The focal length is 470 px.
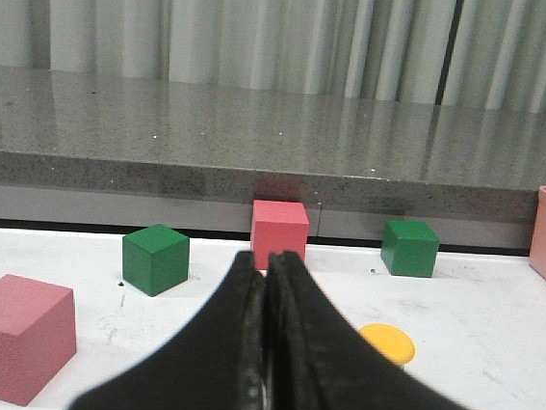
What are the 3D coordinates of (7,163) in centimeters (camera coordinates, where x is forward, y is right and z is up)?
(54.8, -30.7, 4.8)

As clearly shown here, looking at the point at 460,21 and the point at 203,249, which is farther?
the point at 460,21

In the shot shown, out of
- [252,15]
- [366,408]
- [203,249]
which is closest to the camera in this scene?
[366,408]

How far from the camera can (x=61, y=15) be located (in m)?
1.056

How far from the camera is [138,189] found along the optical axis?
57.1 cm

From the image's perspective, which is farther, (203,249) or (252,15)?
(252,15)

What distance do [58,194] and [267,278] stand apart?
1.687 ft

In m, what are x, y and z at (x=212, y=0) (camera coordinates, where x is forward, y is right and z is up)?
(1.079, -0.141, 0.475)

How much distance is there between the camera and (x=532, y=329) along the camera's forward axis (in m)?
0.482

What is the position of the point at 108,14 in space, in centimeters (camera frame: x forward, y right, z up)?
(107.9, -38.2, 44.0)

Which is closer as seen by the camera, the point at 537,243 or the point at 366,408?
the point at 366,408

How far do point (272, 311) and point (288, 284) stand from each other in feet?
0.039

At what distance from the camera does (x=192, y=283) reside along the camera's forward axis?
500mm

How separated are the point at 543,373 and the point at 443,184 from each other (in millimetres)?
235

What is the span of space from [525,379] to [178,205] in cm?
39.9

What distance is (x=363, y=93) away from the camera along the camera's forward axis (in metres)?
1.195

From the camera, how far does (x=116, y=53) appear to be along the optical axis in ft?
3.657

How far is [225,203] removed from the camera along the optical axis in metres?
0.583

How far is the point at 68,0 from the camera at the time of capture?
3.432 feet

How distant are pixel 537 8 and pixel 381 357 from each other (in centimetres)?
129.8

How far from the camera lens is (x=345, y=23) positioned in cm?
112.0

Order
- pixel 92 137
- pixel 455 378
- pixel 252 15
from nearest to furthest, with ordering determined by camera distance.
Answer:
pixel 455 378, pixel 92 137, pixel 252 15

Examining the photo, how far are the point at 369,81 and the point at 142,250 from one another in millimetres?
887
